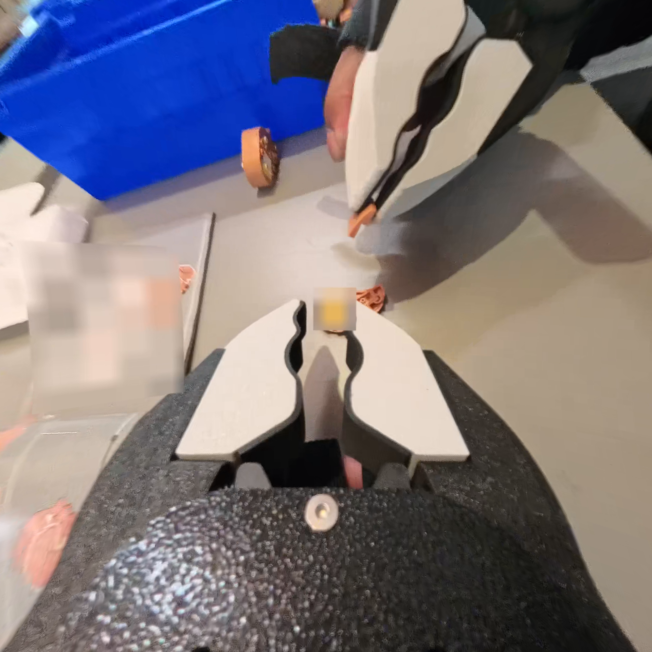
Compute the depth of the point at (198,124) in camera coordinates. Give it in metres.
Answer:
0.254
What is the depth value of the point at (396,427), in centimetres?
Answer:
6.8
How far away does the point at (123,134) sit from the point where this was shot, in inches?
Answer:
9.9
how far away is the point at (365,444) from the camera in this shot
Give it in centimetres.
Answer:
7.0
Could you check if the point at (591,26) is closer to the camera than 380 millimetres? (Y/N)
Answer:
Y.
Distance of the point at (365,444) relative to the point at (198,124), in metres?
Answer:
0.312
